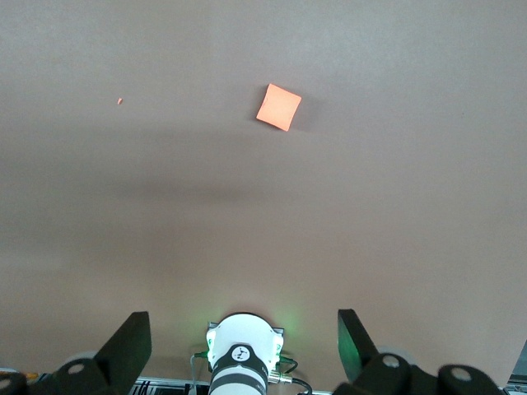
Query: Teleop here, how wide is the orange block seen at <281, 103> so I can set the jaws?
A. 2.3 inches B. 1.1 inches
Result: A. 2.3 inches
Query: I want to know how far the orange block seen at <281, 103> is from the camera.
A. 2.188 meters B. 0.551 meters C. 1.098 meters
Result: B. 0.551 meters
